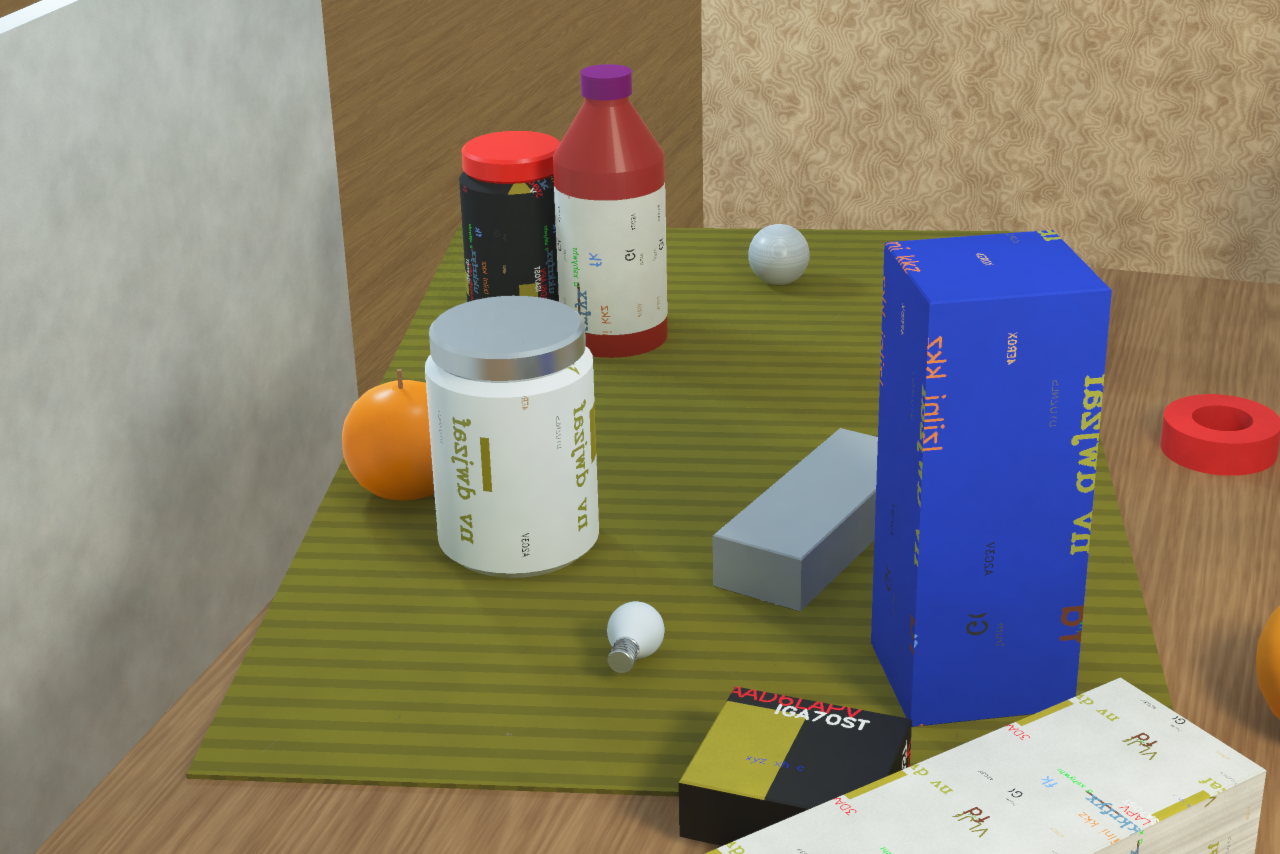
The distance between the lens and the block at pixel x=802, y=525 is 93.8 centimetres.
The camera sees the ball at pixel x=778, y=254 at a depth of 126.5 centimetres.
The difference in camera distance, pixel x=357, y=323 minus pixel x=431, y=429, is 234.8 centimetres.
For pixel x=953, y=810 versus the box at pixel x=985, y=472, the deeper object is the box at pixel x=985, y=472.
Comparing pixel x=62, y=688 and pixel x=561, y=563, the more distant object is pixel x=62, y=688.
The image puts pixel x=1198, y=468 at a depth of 104.5 centimetres.
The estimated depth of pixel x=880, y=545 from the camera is 86.1 centimetres.
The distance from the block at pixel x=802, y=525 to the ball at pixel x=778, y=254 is 36.3 centimetres.
